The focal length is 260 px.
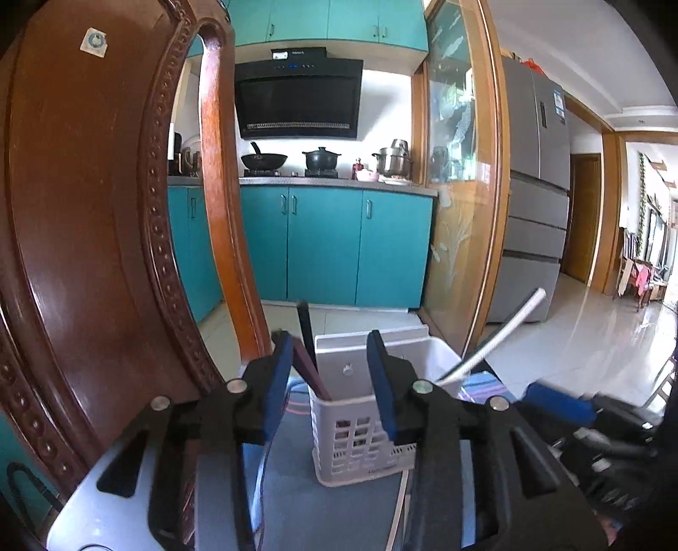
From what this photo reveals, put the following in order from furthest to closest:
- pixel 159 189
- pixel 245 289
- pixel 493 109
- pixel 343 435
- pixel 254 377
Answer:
pixel 493 109 → pixel 245 289 → pixel 343 435 → pixel 159 189 → pixel 254 377

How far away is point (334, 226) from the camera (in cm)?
140.6

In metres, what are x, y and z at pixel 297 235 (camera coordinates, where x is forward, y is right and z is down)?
(1.417, -0.181, -0.234)

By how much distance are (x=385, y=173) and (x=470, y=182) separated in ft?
2.532

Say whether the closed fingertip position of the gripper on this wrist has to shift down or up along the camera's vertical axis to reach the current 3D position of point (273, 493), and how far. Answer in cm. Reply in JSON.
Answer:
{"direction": "down", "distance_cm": 19.0}

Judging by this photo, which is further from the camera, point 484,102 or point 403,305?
point 403,305

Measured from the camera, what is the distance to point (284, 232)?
1.411 m

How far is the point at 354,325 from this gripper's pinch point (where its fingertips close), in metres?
1.318

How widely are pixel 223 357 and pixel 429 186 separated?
1.508 meters

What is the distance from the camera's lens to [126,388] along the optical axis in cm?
11.8

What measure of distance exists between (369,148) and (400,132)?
11.21 inches

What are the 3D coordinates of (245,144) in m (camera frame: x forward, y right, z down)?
(1.643, -0.607, -0.962)

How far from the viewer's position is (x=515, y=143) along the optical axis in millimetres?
1125

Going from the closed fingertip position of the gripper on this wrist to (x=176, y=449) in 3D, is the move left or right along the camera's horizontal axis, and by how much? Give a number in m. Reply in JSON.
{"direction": "left", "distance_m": 0.046}

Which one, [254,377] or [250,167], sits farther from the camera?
[250,167]

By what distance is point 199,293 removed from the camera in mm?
1196

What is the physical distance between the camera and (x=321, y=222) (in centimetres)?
139.8

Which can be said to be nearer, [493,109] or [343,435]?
[343,435]

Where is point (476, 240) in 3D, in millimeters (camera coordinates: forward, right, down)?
(935, 593, -152)

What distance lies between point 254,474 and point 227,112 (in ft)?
1.235

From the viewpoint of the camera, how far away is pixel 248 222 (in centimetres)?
138.7

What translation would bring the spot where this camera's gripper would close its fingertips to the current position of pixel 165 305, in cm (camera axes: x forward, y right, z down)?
(2.7, -11.5, -1.5)

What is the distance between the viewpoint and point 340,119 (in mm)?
1550

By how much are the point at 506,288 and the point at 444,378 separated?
1553 mm

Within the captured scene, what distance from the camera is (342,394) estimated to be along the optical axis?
0.237m

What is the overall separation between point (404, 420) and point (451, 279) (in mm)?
1233

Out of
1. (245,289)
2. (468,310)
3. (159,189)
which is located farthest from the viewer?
(468,310)
